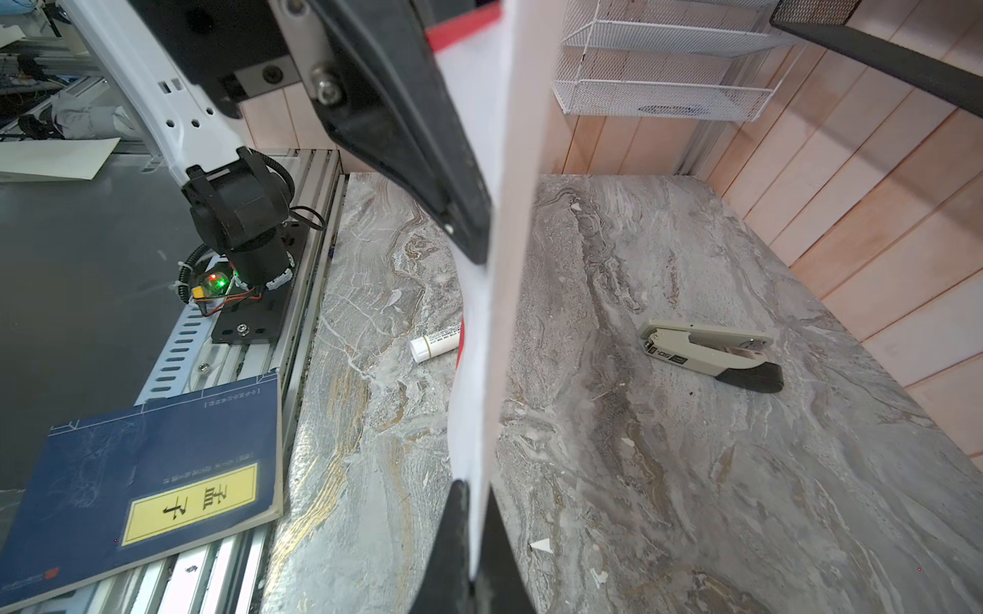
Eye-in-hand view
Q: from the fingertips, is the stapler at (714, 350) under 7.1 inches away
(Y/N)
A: N.
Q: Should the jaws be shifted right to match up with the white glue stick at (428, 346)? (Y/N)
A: N.
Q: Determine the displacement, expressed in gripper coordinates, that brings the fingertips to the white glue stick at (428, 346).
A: Left by 1.6 inches / down by 4.9 inches / forward by 10.0 inches.
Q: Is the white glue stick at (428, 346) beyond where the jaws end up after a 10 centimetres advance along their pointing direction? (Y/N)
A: Y.
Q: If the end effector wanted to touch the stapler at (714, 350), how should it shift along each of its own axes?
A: Right by 11.4 inches / down by 5.5 inches / forward by 10.4 inches.
